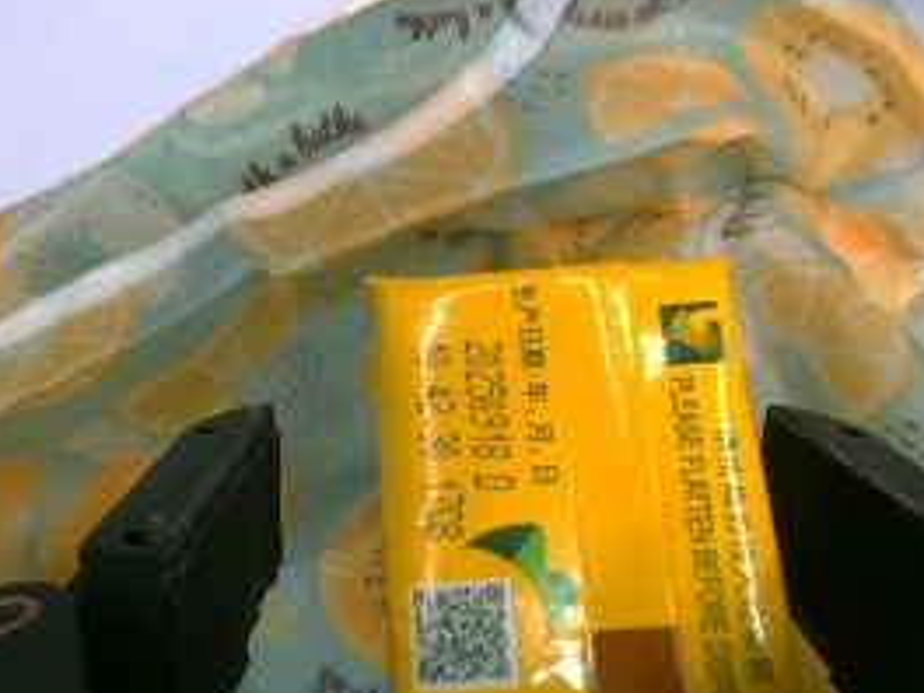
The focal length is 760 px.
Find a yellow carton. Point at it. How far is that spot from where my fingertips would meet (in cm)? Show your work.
Where the fingertips would meet: at (516, 460), depth: about 11.4 cm
Yellow carton: at (593, 673), depth: about 7.2 cm
Forward = object depth - fingertip depth = 7.2 - 11.4 = -4.2 cm
Right of the fingertips: about 0.4 cm
Down from the fingertips: about 1.7 cm
Distance = sqrt(forward^2 + right^2 + down^2) = sqrt((-4.2)^2 + 0.4^2 + 1.7^2) = 4.5 cm
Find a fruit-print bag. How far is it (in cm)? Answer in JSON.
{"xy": [491, 127], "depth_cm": 13.1}
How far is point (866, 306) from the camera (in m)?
0.130
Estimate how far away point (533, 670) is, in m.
0.072
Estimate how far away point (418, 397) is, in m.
0.078
